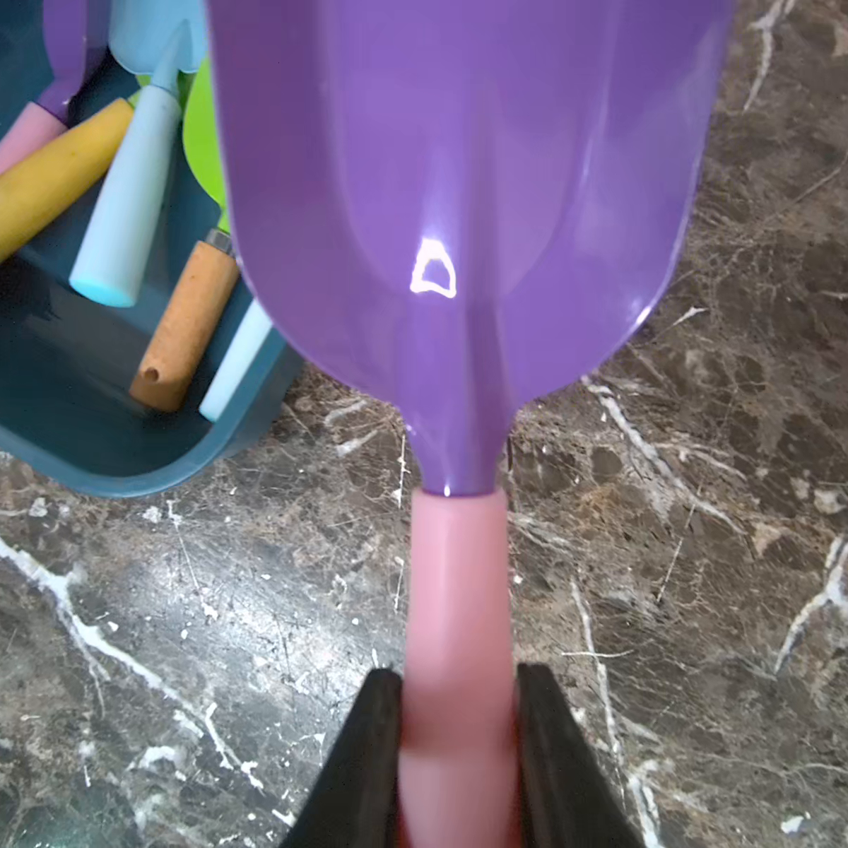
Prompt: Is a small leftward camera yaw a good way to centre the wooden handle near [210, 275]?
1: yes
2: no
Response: 1

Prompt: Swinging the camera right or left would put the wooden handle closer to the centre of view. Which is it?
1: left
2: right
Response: 1

